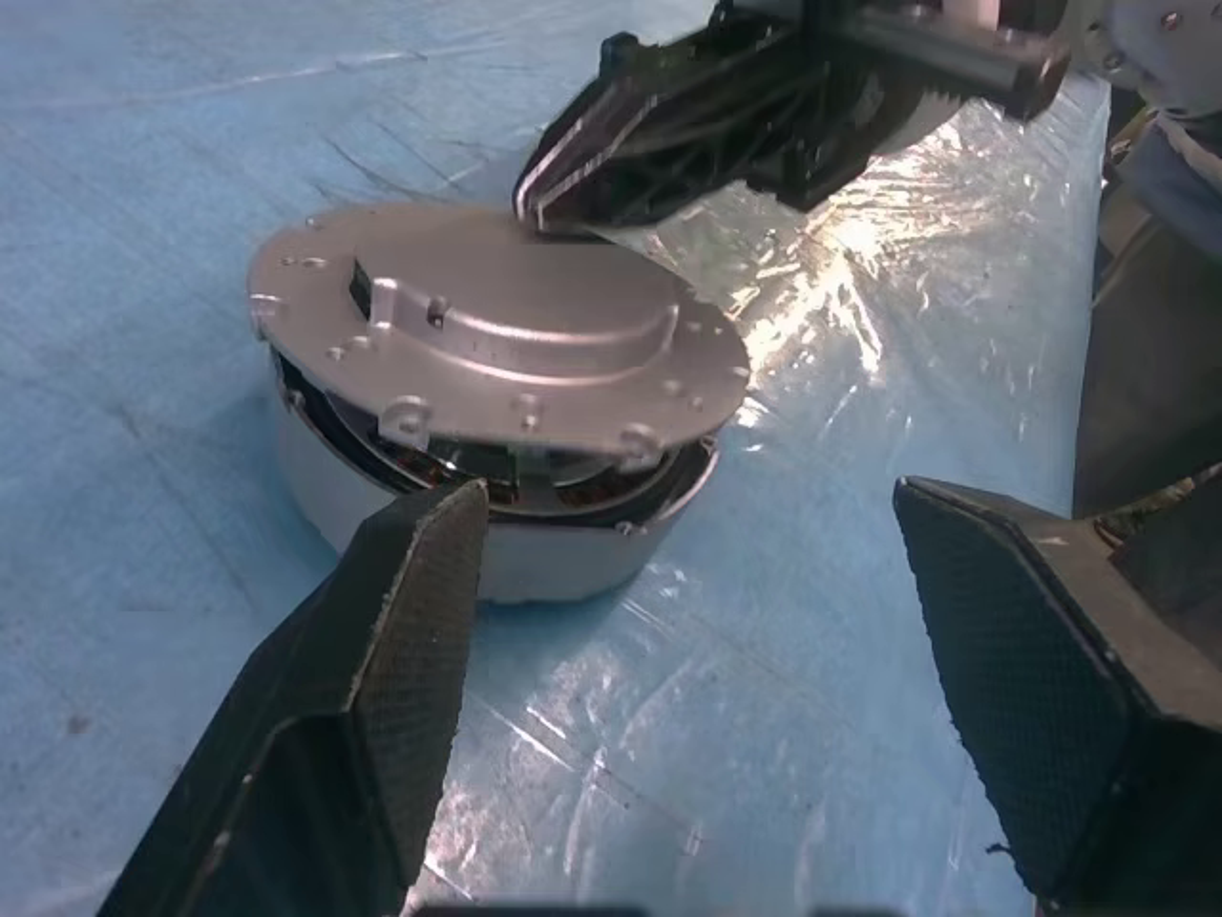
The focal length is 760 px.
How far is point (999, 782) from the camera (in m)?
0.075
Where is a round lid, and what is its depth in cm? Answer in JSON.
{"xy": [461, 325], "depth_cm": 12.3}
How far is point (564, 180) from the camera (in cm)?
13.9
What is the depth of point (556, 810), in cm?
13.5
